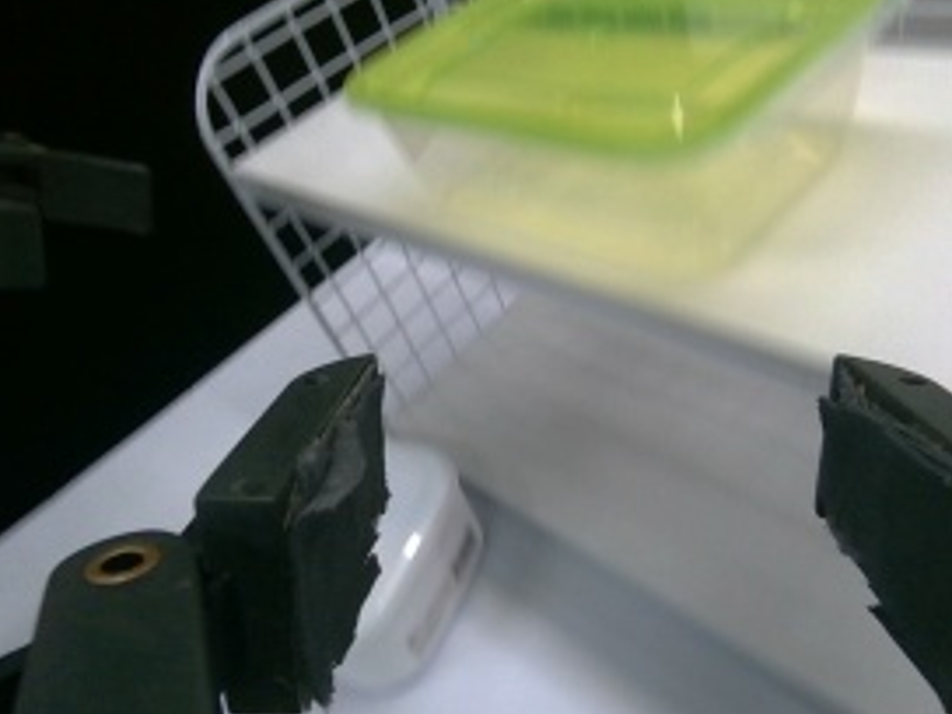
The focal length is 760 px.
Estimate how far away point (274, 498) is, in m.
0.069
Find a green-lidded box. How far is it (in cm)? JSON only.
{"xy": [614, 110], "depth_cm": 19.2}
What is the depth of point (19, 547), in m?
0.528
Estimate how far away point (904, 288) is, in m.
0.185
